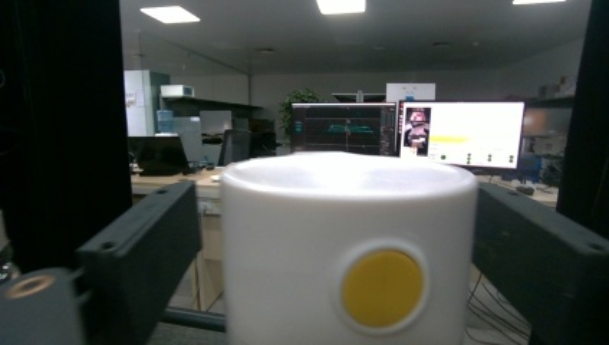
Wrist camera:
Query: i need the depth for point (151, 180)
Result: 150.6 cm
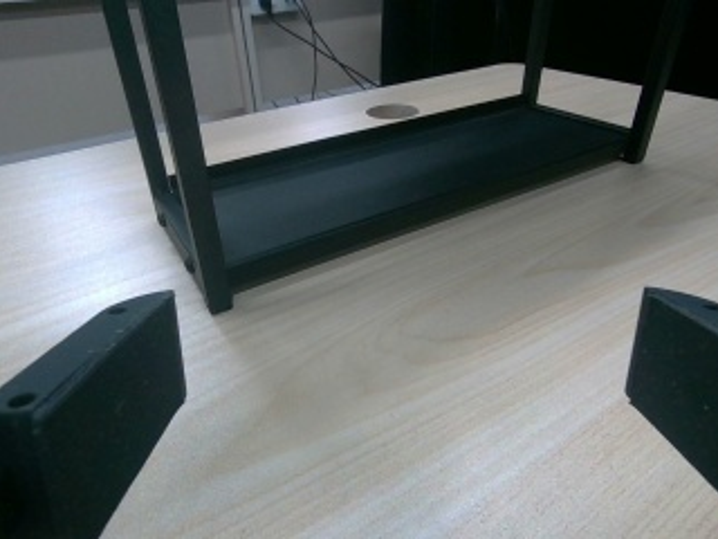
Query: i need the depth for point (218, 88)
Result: 146.3 cm
